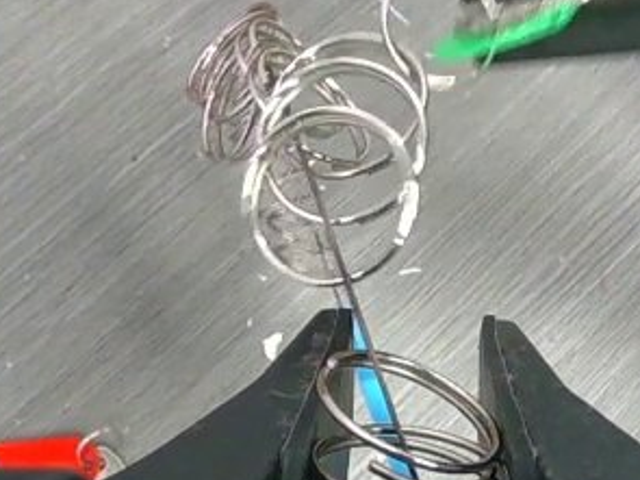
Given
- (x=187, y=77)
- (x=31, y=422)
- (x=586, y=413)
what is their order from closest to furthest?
(x=586, y=413), (x=31, y=422), (x=187, y=77)

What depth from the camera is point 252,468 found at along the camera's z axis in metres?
0.08

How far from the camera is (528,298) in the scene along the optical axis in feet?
1.20

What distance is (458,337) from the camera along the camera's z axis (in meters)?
0.36

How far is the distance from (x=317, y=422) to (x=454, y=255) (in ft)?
0.88

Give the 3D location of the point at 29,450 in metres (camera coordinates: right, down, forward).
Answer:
(-0.105, 0.077, 0.325)

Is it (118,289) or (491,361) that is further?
(118,289)

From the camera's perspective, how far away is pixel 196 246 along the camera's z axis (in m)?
0.35

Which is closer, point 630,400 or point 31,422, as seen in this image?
point 31,422

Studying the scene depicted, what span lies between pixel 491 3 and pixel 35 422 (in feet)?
0.84

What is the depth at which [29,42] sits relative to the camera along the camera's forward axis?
34.6 centimetres

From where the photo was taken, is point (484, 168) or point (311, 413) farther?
point (484, 168)

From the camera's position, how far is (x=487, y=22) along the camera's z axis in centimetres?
12.8

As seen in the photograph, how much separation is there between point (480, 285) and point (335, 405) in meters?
0.26

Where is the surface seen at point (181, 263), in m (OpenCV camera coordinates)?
(-0.054, 0.009, 0.345)

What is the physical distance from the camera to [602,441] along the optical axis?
87 mm

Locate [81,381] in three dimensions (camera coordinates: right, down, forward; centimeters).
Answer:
(-8.9, 5.3, 33.5)

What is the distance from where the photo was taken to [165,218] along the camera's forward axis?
0.35 meters

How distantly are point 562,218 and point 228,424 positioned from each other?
304mm

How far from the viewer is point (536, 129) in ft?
1.23

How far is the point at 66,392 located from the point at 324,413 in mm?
246

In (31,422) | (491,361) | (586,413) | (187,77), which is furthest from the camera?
(187,77)

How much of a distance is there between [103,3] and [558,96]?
0.654 feet
